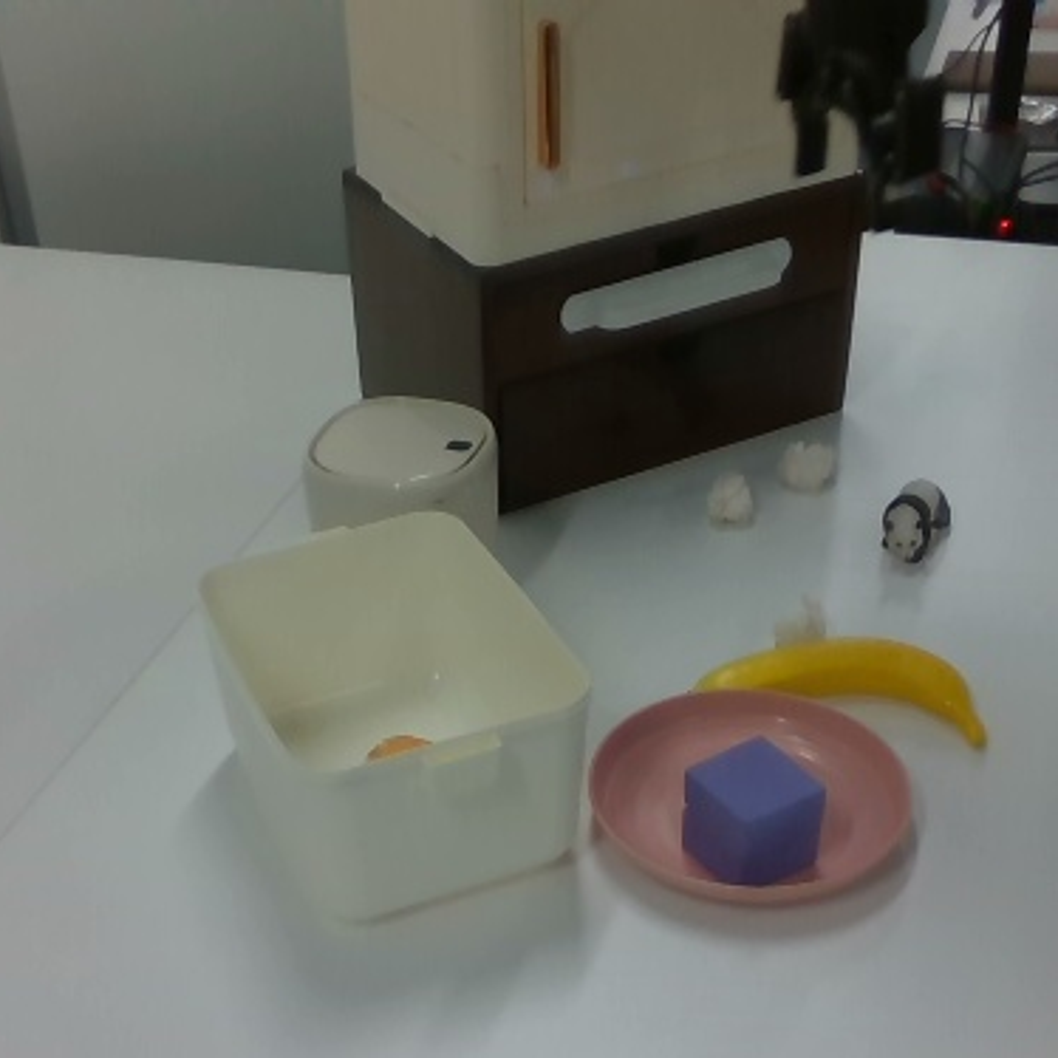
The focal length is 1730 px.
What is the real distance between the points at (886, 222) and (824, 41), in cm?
12.0
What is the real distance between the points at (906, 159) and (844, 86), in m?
0.065
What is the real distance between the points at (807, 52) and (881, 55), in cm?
9.9
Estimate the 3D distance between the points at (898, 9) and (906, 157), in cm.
8.4
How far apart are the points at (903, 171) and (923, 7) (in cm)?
9.5
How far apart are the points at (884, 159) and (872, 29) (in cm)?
7.9
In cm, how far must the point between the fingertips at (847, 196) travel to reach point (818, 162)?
4.4
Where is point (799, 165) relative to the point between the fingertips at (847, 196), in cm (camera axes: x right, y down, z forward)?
-2.7, -2.8, 2.4
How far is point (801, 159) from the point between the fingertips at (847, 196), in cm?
4.5
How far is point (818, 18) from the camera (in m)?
1.040
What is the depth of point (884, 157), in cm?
106.7
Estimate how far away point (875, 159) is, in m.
1.074
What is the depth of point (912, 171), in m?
1.053
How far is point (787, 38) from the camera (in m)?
1.124
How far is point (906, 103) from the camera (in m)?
1.026
